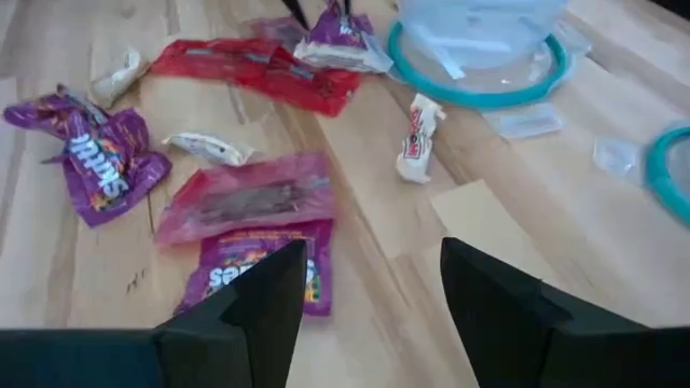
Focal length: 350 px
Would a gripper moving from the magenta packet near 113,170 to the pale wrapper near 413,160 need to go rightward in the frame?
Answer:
Yes.
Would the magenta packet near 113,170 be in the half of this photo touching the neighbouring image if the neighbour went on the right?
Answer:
No.
